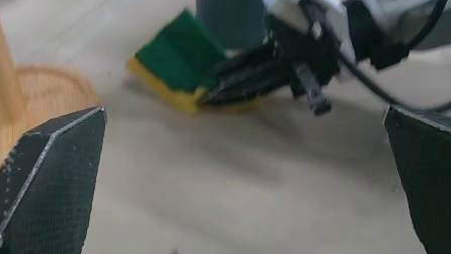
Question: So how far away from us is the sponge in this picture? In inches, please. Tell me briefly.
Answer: 13 in.

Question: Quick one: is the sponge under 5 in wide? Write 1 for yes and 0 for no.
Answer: 1

